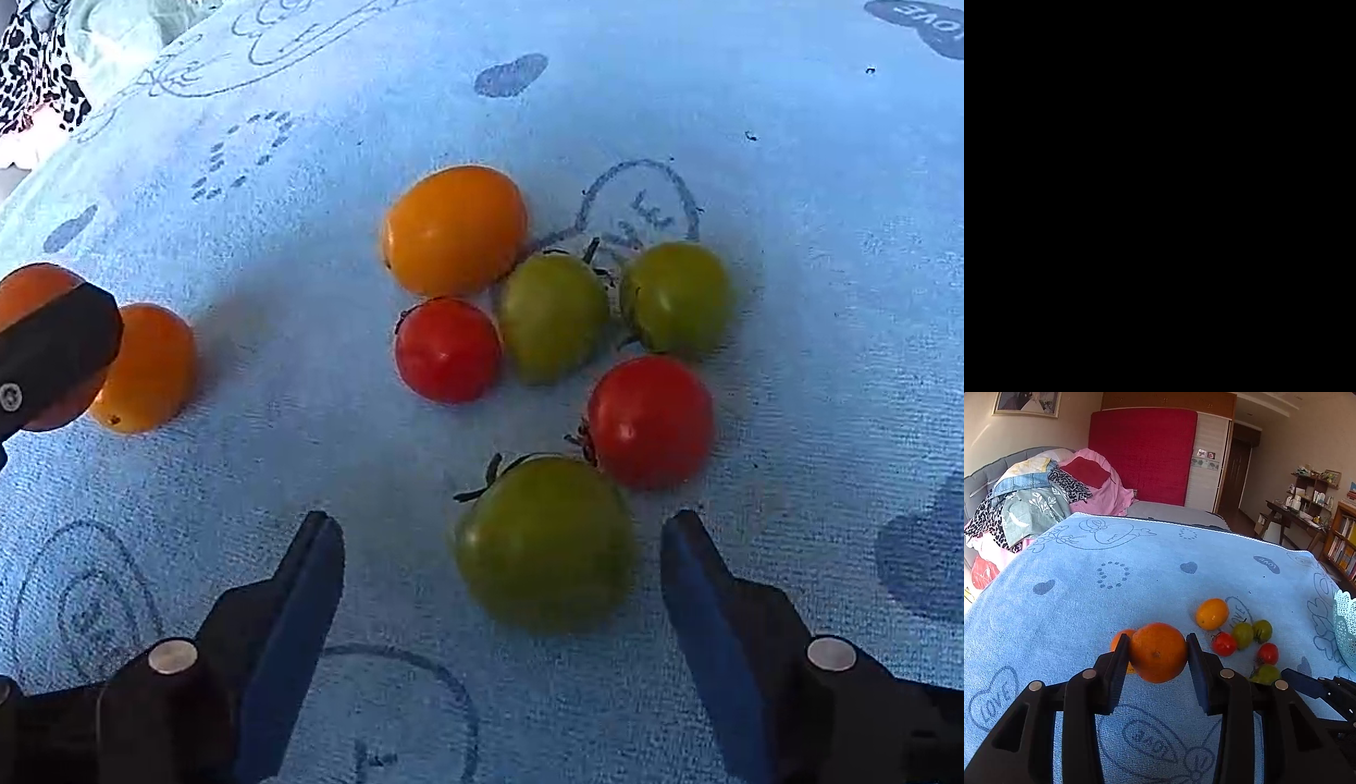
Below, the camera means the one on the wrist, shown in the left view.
Judging by depth only, is the large green tomato @ <545, 542> nearer to the viewer than the yellow-orange fruit @ <456, 229>? Yes or no? Yes
Along the viewing direction, how far away is point <106, 628>? No need to be exact. Roughly 0.16 m
What's the depth to point <148, 458>? No need to be exact. Roughly 0.19 m
How far away from the viewer does point <160, 503> sit? No need to be exact. Roughly 0.18 m
Let me check the distance from the large green tomato @ <545, 542> to point <160, 503>. No need to be exact. Roughly 0.12 m
